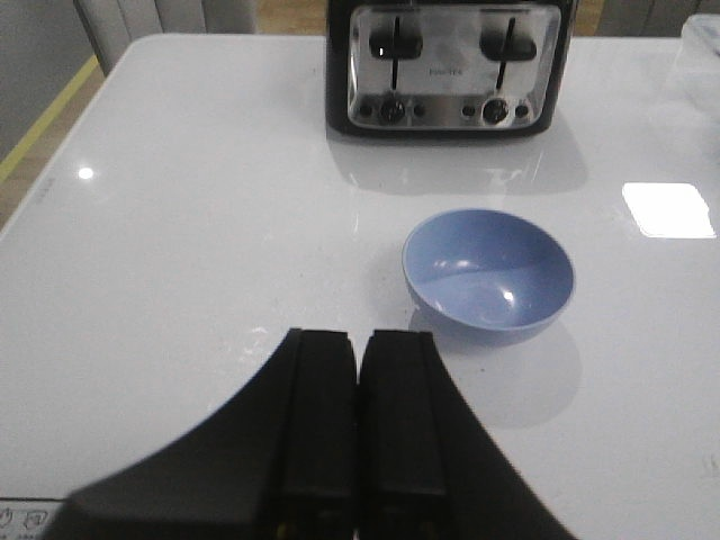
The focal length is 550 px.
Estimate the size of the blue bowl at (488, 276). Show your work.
Real span ≈ 13.1 cm
Opposite edges: (404, 250), (567, 300)
Apparent span = √((567 − 404)² + (300 − 250)²) = 170 px
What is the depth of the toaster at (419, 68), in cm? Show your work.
Real span ≈ 25.2 cm
Opposite edges: (326, 68), (563, 68)
Apparent span = 563 − 326 = 237 px
Distance from the camera = focal length × real span / apparent span = 550 × 25.2 / 237 = 58.5 cm
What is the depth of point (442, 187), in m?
0.60
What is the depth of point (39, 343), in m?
0.45
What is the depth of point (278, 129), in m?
0.68
